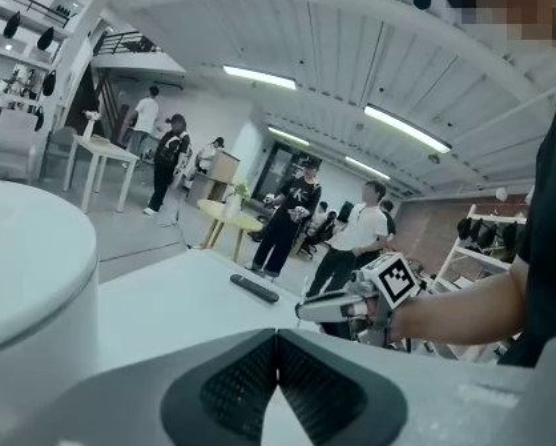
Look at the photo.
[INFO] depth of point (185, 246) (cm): 221.4
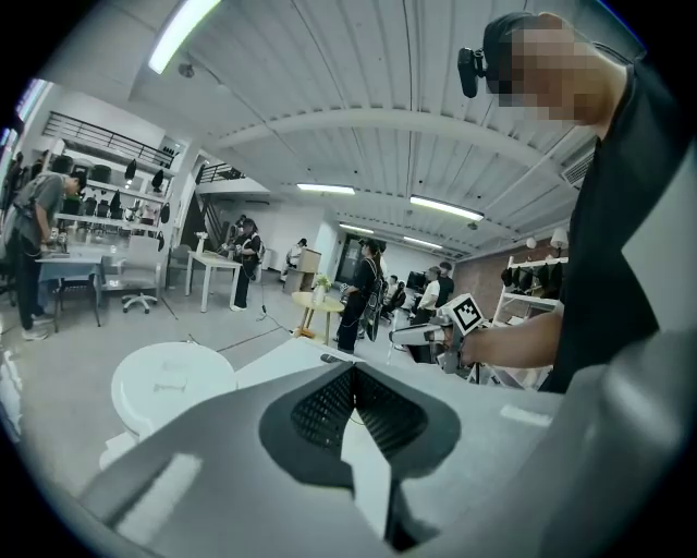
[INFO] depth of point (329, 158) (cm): 241.9
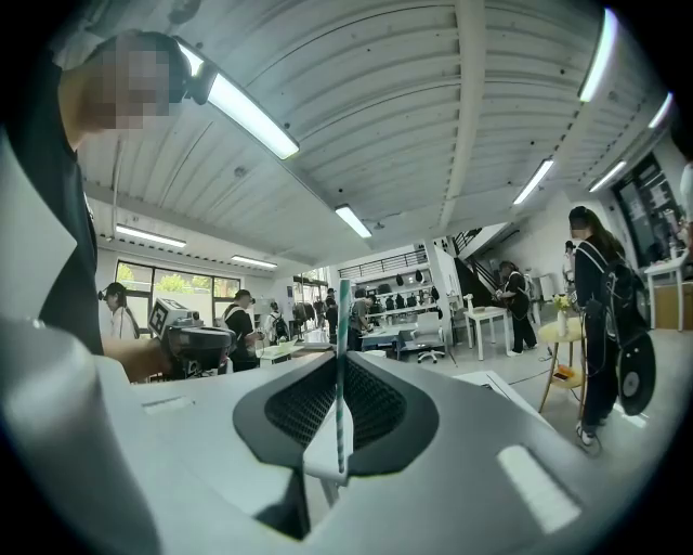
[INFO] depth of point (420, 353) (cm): 286.0
